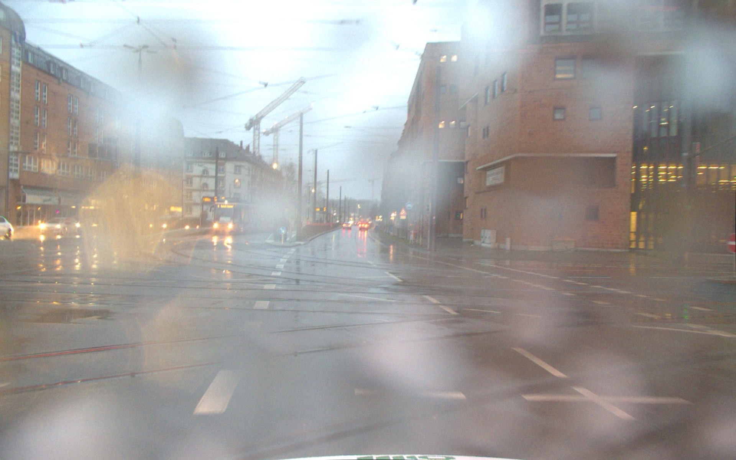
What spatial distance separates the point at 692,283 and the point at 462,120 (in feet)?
175

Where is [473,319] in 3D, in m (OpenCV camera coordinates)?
(1.67, 1.49, 10.39)

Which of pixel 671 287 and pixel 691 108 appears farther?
pixel 691 108

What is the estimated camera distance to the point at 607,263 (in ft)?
140

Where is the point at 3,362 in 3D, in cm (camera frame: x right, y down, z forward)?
(-401, 140, 669)

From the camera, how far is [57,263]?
37960 mm

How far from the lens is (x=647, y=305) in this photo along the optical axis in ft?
41.6

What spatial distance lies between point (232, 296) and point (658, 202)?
120ft

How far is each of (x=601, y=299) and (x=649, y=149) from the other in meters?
32.3

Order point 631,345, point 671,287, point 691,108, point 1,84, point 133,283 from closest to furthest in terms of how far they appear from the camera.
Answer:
point 631,345 → point 133,283 → point 671,287 → point 691,108 → point 1,84

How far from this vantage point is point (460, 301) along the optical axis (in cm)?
1252

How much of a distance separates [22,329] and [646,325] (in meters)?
9.47

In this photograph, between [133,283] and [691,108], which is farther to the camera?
[691,108]

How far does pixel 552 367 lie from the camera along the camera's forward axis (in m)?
7.03

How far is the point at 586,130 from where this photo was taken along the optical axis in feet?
141

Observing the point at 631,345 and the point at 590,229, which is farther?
the point at 590,229

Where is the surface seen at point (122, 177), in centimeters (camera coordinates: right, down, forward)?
(-1811, -336, 4464)

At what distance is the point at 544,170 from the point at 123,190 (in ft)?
117

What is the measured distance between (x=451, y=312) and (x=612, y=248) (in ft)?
114

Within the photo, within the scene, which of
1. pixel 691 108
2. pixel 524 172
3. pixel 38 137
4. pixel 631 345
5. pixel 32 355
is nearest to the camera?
pixel 32 355

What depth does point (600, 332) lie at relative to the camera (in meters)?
9.26

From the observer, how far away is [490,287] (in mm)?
15842

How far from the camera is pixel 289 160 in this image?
36817 millimetres
